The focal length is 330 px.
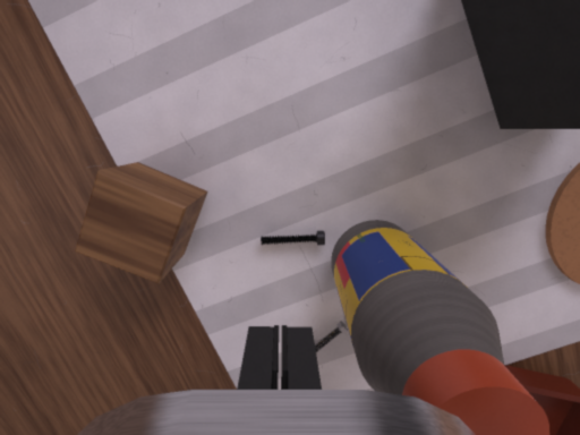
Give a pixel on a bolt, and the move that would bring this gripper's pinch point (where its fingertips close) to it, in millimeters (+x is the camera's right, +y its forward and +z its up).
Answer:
(293, 239), offset (5, 60, 30)

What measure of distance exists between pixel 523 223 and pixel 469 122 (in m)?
0.063

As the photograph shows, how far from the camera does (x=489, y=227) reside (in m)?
0.179

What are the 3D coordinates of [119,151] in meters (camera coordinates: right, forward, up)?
(-0.087, 0.170, 0.034)

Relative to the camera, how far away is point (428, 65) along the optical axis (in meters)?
0.159

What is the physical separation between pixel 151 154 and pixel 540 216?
206 mm

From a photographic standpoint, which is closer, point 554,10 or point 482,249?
point 554,10

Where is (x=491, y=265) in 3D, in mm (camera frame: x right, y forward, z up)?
(111, 184, -27)

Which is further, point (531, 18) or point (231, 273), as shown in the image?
point (231, 273)

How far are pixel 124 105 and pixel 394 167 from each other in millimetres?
139

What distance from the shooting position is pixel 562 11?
4.17 inches

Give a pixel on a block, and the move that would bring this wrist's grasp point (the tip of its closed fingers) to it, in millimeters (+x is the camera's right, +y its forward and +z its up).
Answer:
(139, 220), offset (-59, 24, 40)

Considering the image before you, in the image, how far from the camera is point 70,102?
0.540ft

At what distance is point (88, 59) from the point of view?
15.9cm

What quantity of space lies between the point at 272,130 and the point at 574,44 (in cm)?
11.7

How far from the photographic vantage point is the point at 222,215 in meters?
0.178

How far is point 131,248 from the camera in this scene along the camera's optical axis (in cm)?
14.3

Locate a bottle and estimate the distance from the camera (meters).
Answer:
(426, 332), 0.093 meters

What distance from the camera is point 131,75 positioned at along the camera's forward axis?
16.1 cm
